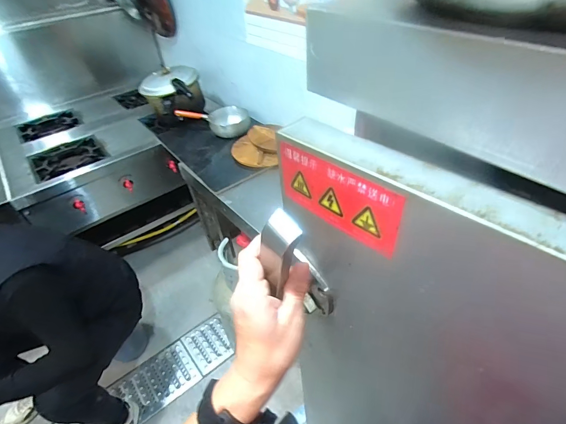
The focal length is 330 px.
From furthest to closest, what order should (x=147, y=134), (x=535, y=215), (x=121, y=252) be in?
(x=121, y=252) → (x=147, y=134) → (x=535, y=215)

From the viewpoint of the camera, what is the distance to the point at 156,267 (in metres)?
1.894

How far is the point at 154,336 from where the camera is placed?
5.566ft

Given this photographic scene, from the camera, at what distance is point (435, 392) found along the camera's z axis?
1198 millimetres

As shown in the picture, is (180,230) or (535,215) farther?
(180,230)

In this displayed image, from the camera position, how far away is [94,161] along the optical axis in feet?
5.001

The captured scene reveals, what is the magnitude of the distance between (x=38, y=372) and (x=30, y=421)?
0.752 m

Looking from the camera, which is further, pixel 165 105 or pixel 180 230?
pixel 180 230

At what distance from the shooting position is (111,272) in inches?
49.64

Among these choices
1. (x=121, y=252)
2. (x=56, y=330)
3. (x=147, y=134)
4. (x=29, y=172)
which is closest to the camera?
(x=56, y=330)

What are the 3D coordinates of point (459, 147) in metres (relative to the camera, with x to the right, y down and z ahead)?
(0.114, -0.042, 0.213)

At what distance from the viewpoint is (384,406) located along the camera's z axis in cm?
127.4

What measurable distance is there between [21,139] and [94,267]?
1.127 meters

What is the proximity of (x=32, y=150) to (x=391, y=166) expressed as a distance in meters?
1.900

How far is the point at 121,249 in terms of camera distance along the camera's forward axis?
83.73 inches

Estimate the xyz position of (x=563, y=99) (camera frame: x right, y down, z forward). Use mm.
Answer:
(144, -57, 168)

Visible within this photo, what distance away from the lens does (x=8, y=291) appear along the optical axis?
3.072ft

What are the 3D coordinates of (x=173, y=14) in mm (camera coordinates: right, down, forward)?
(-624, -1136, 1944)

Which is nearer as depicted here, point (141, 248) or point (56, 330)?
point (56, 330)

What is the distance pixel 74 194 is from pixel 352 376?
1.438 meters

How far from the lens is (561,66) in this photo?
0.537 feet

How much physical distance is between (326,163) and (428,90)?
84 mm

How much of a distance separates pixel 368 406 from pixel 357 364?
0.153 m
